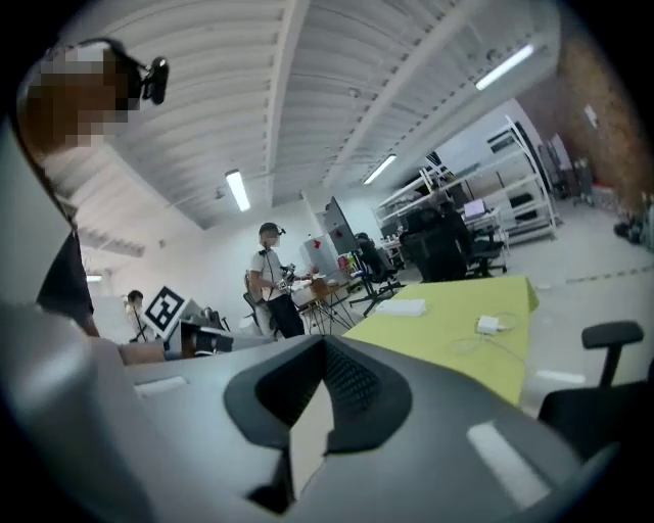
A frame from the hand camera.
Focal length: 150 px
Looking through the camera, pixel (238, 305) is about 3.007 m away.
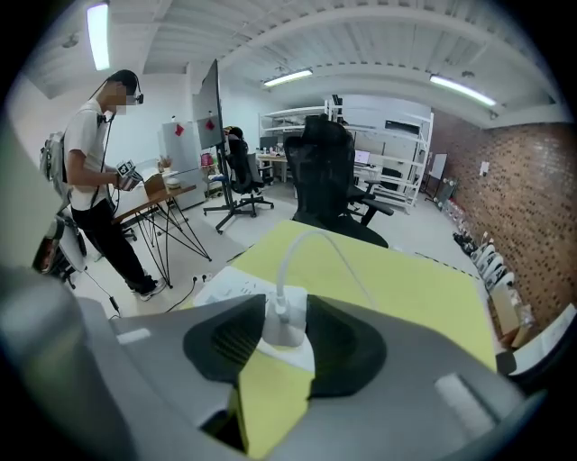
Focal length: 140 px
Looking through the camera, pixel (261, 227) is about 1.701 m away.
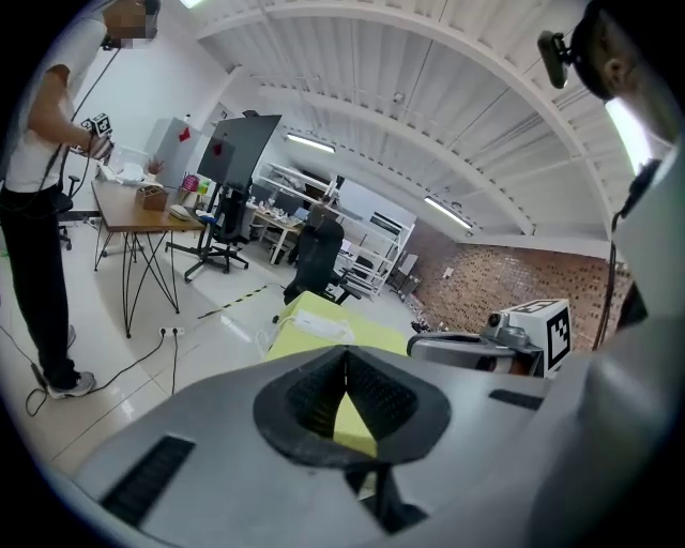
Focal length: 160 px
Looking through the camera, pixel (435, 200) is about 2.729 m away.
